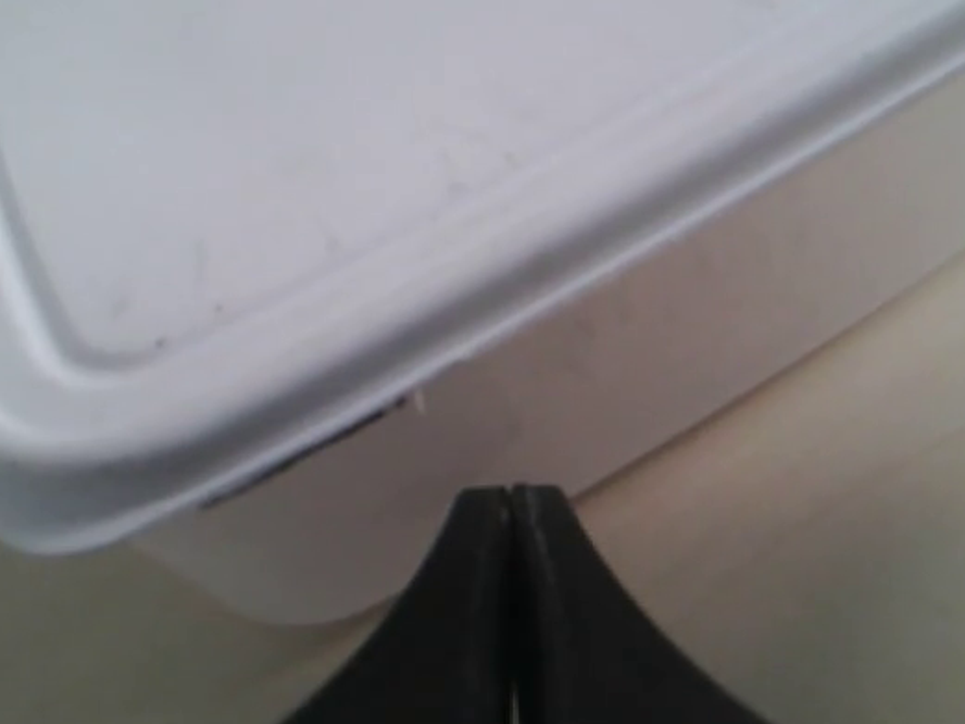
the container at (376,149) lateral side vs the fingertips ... Left.
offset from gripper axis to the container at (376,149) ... Left: 0.6 inches / up: 2.0 inches.
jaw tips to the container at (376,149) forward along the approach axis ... 0.3 inches.
